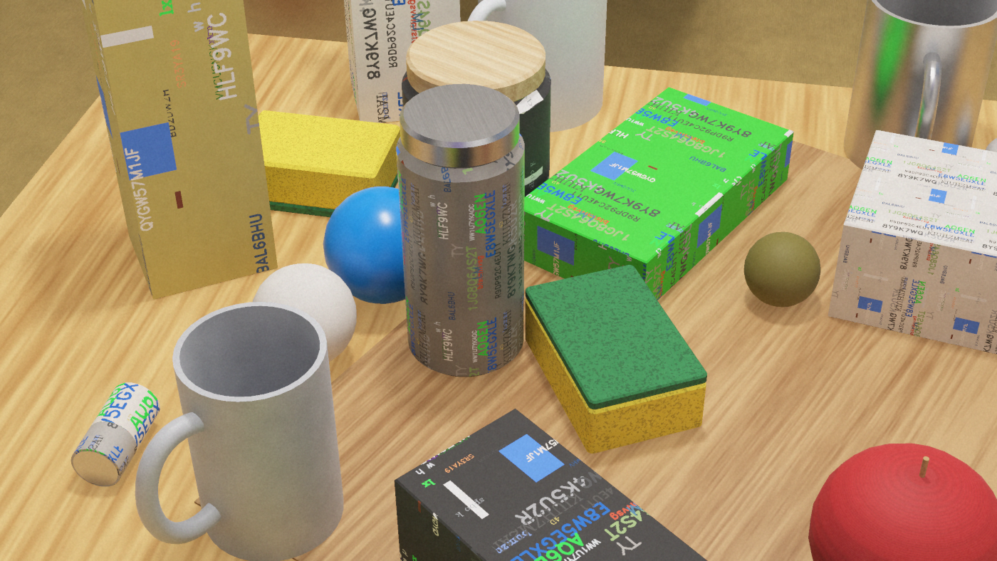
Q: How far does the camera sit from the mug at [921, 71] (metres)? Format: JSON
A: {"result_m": 0.868}
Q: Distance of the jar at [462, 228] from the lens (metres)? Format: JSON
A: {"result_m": 0.706}
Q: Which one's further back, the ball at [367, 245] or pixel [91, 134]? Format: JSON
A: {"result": "pixel [91, 134]"}
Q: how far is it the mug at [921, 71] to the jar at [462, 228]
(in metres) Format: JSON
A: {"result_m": 0.334}
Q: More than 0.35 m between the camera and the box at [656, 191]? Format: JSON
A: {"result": true}
